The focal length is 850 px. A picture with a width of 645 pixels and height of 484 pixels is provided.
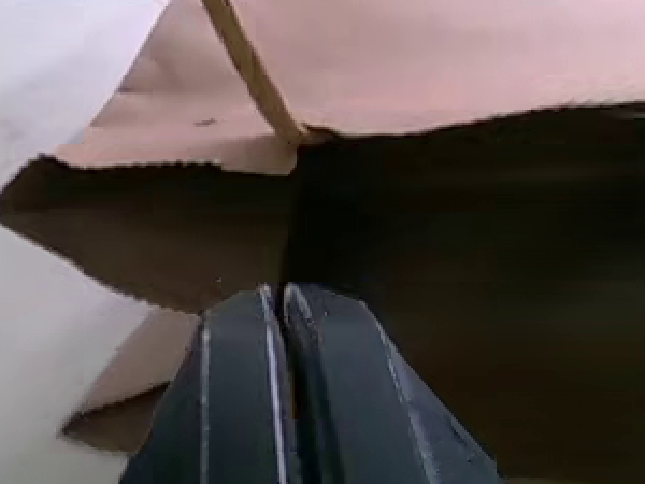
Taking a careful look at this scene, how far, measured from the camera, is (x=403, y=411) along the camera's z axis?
0.07 m

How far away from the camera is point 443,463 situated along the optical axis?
2.65 inches

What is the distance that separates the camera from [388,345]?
0.08m

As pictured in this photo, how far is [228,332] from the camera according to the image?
80 mm

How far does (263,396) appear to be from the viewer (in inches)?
2.84

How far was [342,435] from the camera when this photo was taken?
0.07 meters
